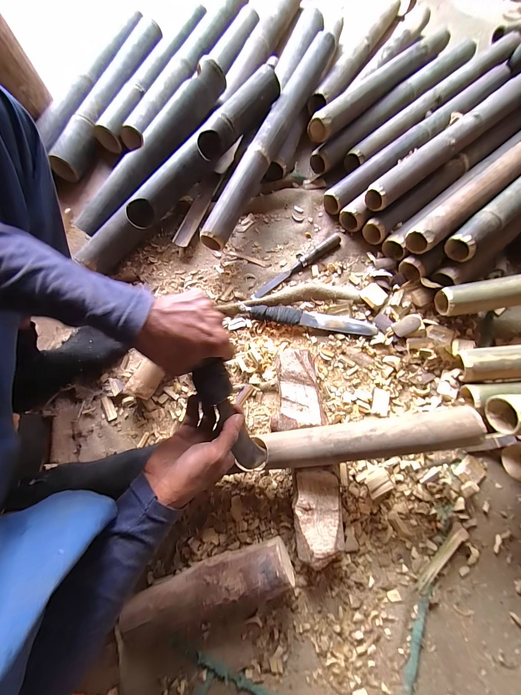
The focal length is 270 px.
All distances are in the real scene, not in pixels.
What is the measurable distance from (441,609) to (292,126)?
0.987m

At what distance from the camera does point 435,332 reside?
0.530 metres

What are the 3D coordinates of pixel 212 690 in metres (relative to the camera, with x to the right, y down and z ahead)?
(-0.070, 0.501, 0.391)

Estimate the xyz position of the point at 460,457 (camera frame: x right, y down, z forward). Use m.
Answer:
(0.348, 0.191, 0.466)

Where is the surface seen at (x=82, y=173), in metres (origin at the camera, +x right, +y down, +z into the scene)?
(-0.463, -0.453, 0.698)

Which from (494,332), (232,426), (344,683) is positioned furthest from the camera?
(494,332)

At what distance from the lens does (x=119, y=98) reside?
2.259 feet

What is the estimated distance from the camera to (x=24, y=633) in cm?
14.7

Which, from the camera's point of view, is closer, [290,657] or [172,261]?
[290,657]

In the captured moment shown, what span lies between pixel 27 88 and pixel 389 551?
49.55 inches

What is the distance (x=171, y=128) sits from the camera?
60.4cm

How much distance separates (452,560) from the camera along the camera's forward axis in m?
0.430

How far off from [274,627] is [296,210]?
801 mm

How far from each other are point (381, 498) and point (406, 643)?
19.0 cm

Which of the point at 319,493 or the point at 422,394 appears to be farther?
the point at 422,394

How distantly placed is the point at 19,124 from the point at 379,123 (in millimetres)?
733

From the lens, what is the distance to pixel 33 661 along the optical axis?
0.223m

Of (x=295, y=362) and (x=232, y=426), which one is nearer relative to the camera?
(x=232, y=426)

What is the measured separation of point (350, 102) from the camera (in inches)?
24.22

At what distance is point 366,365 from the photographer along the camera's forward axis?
530 mm

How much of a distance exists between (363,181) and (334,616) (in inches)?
32.41

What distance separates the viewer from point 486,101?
59.9 cm

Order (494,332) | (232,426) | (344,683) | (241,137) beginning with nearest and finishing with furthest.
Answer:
1. (232,426)
2. (344,683)
3. (494,332)
4. (241,137)
